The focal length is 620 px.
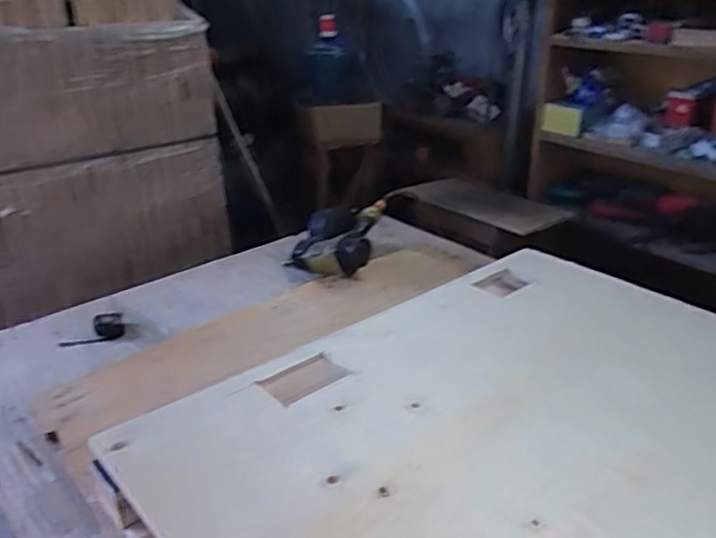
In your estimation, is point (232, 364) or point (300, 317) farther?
point (300, 317)

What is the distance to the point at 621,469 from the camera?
2.809ft

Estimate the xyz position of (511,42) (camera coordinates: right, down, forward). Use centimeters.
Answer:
(59.2, -87.3, 240.6)

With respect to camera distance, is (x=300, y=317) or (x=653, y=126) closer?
(x=300, y=317)

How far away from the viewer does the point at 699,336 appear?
3.708ft

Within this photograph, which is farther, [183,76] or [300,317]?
[183,76]

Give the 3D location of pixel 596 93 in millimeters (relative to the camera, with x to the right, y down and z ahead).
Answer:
(851, -624, 2218)

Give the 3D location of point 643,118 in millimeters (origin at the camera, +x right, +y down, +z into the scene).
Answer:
(986, -519, 2148)

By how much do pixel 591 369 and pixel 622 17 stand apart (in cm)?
147.8

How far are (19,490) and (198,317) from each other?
54.6 cm

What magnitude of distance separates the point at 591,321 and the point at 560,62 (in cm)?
137.2

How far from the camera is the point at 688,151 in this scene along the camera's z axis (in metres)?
1.988

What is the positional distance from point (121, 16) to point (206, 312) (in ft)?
3.769

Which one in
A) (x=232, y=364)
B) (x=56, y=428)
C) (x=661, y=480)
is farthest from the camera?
(x=232, y=364)

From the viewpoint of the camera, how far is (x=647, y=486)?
0.824 metres

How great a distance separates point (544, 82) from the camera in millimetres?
2361

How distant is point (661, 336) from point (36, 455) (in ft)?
3.645

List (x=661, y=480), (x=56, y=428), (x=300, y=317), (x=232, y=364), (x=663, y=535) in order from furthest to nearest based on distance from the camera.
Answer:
(x=300, y=317) > (x=232, y=364) > (x=56, y=428) > (x=661, y=480) > (x=663, y=535)

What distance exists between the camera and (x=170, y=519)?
77.6 cm

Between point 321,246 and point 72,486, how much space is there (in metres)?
0.782

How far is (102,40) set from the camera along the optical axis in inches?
75.05

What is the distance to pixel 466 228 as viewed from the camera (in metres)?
2.163

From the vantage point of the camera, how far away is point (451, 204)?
2.252 metres
